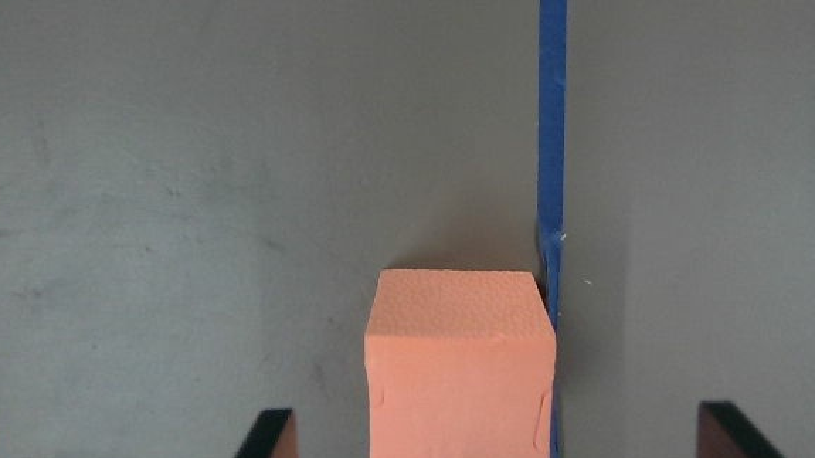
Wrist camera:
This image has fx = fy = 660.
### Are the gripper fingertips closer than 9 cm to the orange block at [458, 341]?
Yes.

